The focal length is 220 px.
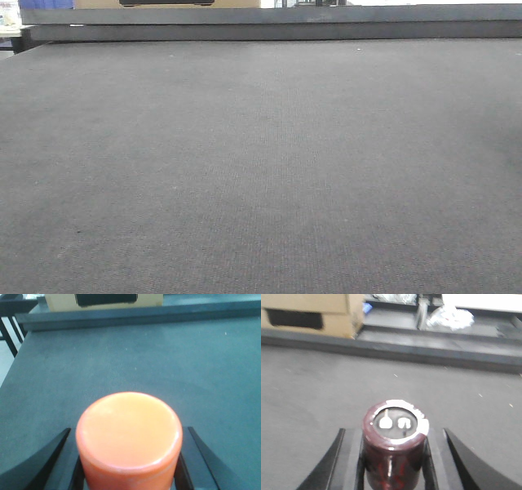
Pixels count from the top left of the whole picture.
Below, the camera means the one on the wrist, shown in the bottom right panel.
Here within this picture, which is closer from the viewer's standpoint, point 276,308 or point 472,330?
point 276,308

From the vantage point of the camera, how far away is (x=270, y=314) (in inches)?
35.88

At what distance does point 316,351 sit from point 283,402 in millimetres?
339

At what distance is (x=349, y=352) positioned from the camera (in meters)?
0.93

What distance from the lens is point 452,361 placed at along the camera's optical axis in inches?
34.29

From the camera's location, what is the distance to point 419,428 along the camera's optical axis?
104 mm

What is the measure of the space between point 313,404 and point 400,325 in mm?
1023

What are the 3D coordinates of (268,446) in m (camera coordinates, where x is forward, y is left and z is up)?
(0.543, 0.300, -0.133)

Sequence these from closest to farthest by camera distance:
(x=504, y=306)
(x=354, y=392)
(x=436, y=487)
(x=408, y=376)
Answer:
1. (x=436, y=487)
2. (x=354, y=392)
3. (x=408, y=376)
4. (x=504, y=306)

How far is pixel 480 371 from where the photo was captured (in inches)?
33.95

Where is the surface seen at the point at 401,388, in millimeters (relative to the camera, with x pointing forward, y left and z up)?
(759, -35, 12)

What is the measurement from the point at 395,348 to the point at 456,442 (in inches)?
31.67

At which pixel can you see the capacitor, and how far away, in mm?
(394,437), 99 mm

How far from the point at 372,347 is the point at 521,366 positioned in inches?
23.07

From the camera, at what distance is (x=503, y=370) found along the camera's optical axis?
2.823 feet

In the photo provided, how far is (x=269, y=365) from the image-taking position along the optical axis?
0.84 m

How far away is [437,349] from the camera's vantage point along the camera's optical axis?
848mm

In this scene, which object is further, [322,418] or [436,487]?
[322,418]
